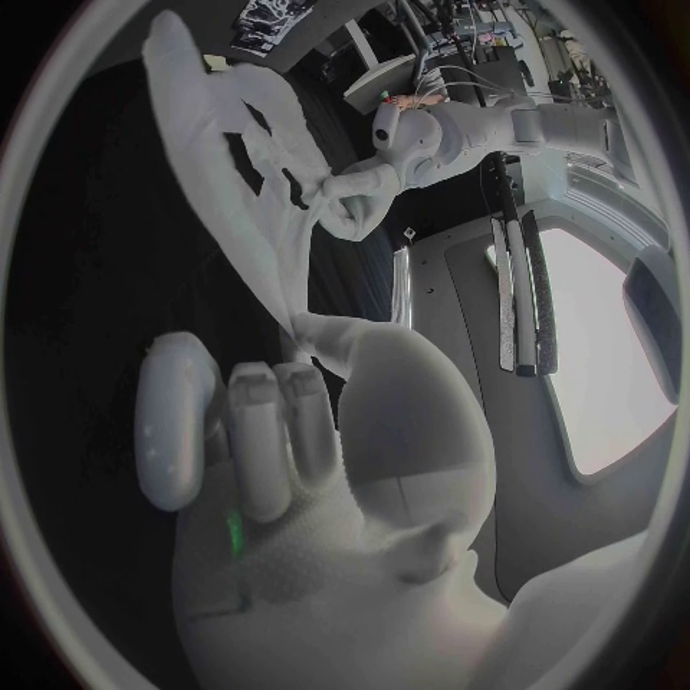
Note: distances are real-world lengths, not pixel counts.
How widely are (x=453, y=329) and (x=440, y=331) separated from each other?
0.121 m

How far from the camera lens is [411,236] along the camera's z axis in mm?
2656

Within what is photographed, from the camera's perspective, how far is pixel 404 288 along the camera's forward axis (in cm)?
218.3

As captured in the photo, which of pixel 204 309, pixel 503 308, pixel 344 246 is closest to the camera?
pixel 503 308

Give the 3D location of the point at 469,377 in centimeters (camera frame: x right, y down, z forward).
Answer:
(97.4, 19.8, 124.9)

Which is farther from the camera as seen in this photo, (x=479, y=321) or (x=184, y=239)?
(x=479, y=321)

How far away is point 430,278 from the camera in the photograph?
207.9 cm

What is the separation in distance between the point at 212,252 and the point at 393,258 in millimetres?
2572

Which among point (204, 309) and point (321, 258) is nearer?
point (204, 309)

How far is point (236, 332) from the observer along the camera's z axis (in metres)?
0.542

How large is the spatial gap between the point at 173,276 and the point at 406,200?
289.3 cm

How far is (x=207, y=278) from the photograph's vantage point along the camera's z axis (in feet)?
1.548

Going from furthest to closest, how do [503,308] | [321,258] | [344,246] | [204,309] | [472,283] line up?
[472,283] → [344,246] → [321,258] → [204,309] → [503,308]

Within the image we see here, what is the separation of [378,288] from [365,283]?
332mm

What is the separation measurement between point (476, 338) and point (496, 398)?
18.79 inches

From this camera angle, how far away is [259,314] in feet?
2.068

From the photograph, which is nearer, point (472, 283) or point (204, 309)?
point (204, 309)

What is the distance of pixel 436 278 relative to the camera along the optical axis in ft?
6.676

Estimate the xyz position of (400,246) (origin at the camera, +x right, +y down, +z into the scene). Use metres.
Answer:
(0.960, -1.243, 2.819)

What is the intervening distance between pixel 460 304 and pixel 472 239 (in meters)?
1.038

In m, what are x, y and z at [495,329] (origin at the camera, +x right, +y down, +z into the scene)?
(1.299, -0.097, 1.302)

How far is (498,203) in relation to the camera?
1.895 meters

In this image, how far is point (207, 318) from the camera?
0.463m
